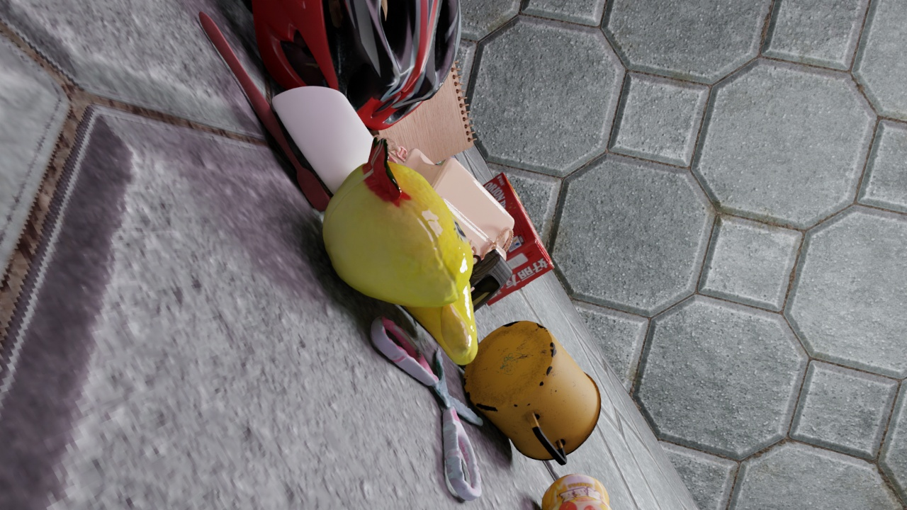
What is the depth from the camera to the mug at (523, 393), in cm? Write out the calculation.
Edge pixels: (482, 340), (585, 441)
Physical size across the view ≈ 13.4 cm
Size in pixels = sqrt((585 - 482)^2 + (441 - 340)^2) = 144 px
Focal length ≈ 650 px
Distance = focal length * physical size / size in pixels = 650 * 13.4 / 144 = 60.5 cm
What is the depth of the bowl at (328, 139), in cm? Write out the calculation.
Edge pixels: (274, 95), (338, 188)
Physical size across the view ≈ 9.4 cm
Size in pixels = sqrt((338 - 274)^2 + (188 - 95)^2) = 113 px
Distance = focal length * physical size / size in pixels = 650 * 9.4 / 113 = 54.1 cm
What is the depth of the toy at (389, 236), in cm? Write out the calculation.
Edge pixels: (322, 220), (477, 334)
Physical size across the view ≈ 14.6 cm
Size in pixels = sqrt((477 - 322)^2 + (334 - 220)^2) = 192 px
Distance = focal length * physical size / size in pixels = 650 * 14.6 / 192 = 49.4 cm
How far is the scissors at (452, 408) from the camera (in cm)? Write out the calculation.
Edge pixels: (383, 317), (476, 499)
Physical size across the view ≈ 15.7 cm
Size in pixels = sqrt((476 - 383)^2 + (499 - 317)^2) = 204 px
Distance = focal length * physical size / size in pixels = 650 * 15.7 / 204 = 50.0 cm
